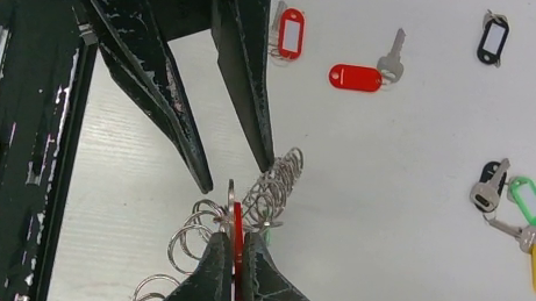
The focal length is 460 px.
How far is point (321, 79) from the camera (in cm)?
40.7
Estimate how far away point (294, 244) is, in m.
0.383
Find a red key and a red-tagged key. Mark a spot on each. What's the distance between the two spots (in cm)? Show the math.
Red key: at (293, 19), depth ≈ 41.1 cm
Red-tagged key: at (347, 77), depth ≈ 40.6 cm
Difference across the image ≈ 7.2 cm
Depth difference = 41.1 − 40.6 = 0.5 cm
Straight-line distance = √(difference across the image² + depth difference²) = √(7.2² + 0.5²) = 7.2 cm
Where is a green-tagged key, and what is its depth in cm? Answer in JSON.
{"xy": [530, 200], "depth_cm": 40.5}
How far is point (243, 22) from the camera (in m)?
0.170
